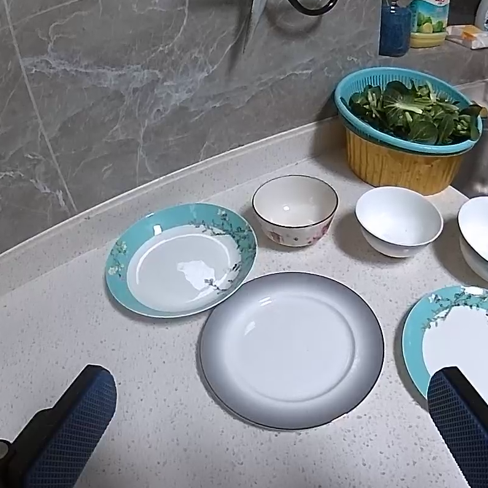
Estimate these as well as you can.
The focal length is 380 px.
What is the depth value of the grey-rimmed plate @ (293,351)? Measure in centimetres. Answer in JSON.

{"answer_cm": 44}

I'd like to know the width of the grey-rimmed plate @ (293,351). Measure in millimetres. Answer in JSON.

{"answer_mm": 218}

